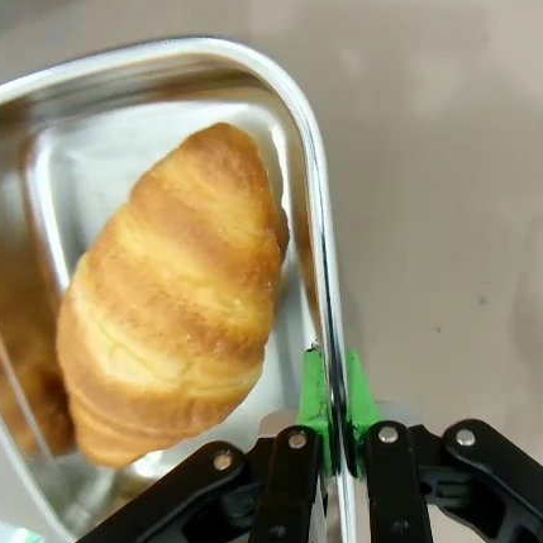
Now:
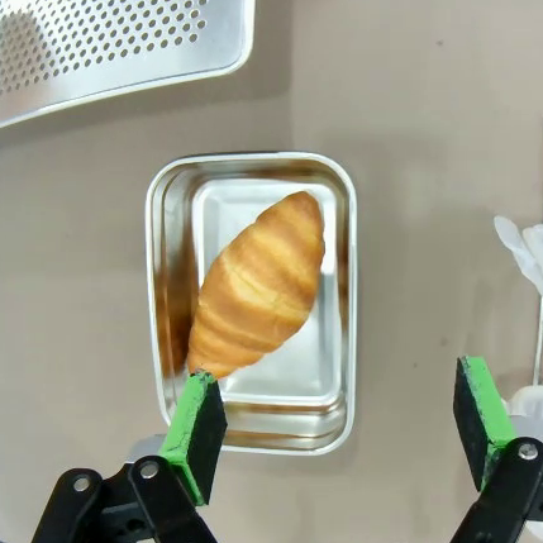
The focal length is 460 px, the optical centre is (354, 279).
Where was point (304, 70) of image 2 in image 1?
out of view
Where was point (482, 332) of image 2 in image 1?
[535, 287]
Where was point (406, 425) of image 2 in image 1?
[424, 407]
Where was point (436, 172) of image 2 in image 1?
[475, 50]
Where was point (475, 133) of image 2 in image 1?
out of view
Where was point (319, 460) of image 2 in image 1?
hidden
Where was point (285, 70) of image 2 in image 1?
out of view
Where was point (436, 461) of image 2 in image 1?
hidden
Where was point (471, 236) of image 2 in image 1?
[527, 148]
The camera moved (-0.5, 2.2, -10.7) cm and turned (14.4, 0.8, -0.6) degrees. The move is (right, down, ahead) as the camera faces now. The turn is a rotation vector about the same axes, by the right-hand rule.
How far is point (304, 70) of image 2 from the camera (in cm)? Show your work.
Match in image 1: out of view, so can't triangulate
Depth ≈ 30.7 cm
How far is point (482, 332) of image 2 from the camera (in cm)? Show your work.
Match in image 1: (535, 287)
Lens distortion: too large to triangulate
Depth ≈ 31.7 cm
